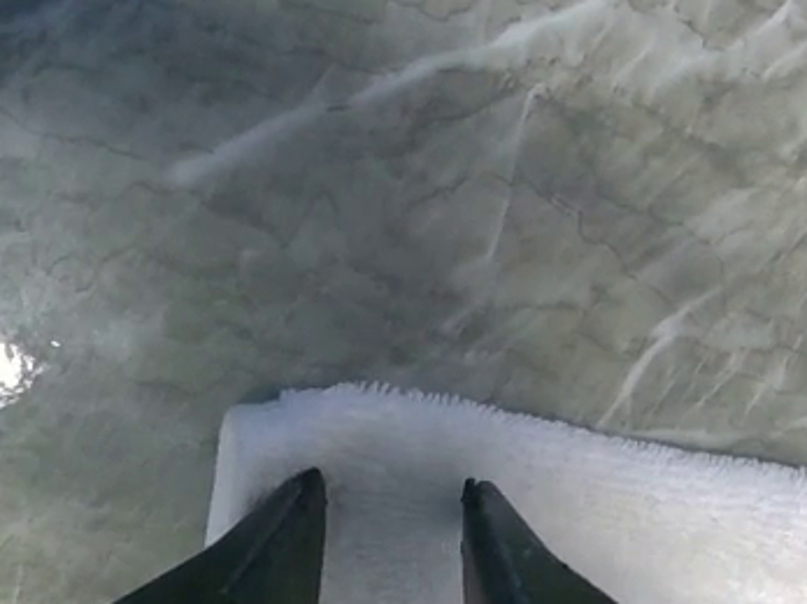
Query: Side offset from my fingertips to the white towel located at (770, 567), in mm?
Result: right by 73 millimeters
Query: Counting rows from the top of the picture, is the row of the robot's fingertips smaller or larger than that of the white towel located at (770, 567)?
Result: smaller
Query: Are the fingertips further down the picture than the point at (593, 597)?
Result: no
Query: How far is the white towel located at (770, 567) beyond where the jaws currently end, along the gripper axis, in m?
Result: around 0.005 meters
